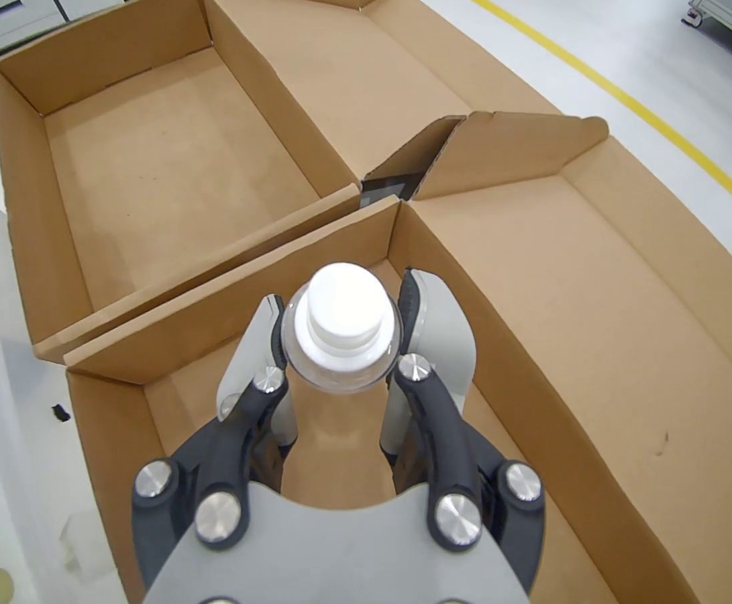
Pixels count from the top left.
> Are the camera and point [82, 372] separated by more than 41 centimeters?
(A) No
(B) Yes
(A)
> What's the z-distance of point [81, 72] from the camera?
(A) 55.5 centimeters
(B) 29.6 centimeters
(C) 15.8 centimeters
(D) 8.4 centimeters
(B)
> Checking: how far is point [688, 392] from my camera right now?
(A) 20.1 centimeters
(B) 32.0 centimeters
(A)
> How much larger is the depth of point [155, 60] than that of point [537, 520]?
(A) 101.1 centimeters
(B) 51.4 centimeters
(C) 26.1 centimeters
(C)
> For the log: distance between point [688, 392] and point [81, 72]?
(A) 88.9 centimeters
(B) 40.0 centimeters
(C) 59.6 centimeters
(C)
